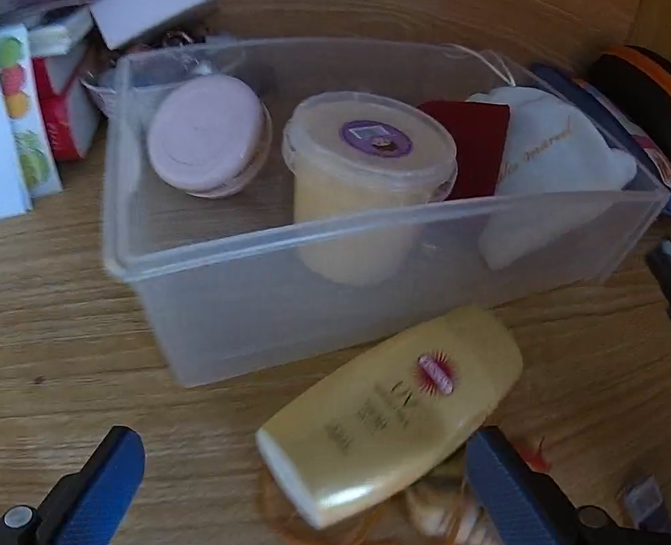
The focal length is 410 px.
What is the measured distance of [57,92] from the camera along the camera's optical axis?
0.176 m

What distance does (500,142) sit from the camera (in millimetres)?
206

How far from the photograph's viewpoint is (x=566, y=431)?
0.504ft

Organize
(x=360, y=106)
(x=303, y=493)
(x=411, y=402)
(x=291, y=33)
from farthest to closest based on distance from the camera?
(x=291, y=33), (x=360, y=106), (x=411, y=402), (x=303, y=493)

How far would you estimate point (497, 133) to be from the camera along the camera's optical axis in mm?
207

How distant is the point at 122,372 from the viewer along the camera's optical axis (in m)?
0.141

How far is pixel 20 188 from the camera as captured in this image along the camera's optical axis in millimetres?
183

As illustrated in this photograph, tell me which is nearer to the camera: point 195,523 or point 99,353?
point 195,523

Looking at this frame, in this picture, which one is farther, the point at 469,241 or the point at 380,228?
the point at 469,241

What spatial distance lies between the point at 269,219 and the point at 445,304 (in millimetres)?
99

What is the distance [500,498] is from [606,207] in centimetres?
13.6

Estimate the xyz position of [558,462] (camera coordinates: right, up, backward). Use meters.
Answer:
(0.097, -0.078, -0.143)

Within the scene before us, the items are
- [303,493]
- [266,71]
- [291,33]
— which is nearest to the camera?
[303,493]

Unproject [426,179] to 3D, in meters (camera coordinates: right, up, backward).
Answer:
(0.033, 0.033, -0.142)

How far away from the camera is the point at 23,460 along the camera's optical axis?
108 mm

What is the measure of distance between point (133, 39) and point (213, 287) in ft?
0.641

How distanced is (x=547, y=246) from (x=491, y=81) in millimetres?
145

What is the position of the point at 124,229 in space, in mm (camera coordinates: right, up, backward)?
(-52, 12, -93)

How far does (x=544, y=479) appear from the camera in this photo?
0.076m

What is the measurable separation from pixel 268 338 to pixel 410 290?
0.053 metres

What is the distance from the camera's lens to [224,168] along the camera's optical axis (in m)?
0.179

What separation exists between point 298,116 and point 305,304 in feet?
0.247
